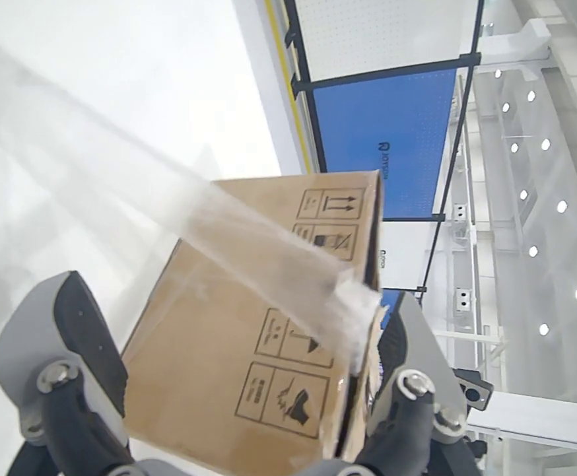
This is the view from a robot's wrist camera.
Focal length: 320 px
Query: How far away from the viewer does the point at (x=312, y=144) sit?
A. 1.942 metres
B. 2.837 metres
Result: B
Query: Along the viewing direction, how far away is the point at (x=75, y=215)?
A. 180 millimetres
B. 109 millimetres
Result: A
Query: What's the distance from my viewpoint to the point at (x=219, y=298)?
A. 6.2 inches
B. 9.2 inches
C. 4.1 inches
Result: B
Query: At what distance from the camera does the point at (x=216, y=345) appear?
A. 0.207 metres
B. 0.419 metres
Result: A
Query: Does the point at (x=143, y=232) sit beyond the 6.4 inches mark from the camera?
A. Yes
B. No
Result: A
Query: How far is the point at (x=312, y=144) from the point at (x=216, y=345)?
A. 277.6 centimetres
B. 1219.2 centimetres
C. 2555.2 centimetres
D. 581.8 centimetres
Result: A
